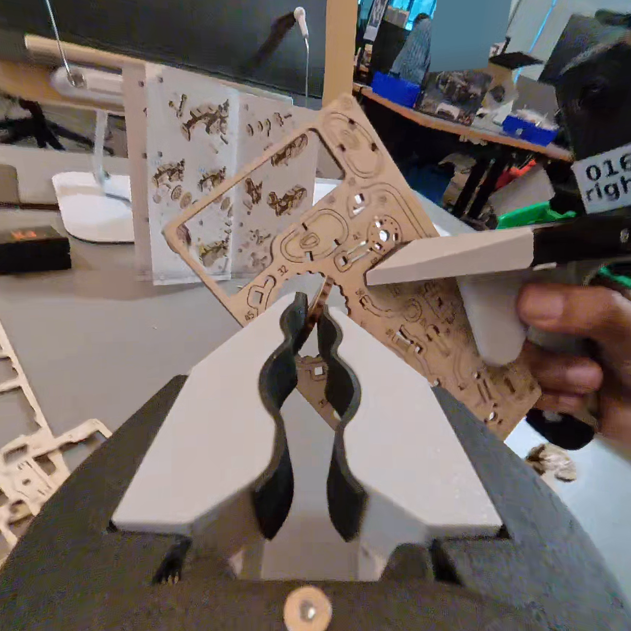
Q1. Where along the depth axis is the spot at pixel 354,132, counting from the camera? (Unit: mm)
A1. Looks like 160mm.

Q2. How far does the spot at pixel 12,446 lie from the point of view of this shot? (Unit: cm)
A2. About 21.0cm.

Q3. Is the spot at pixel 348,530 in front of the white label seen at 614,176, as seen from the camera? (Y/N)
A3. Y

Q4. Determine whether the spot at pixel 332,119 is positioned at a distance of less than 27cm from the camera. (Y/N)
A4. Y

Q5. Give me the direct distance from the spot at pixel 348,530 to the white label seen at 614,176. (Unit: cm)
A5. approx 23.6cm

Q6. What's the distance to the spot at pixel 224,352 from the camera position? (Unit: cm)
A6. Looks like 10.4cm.

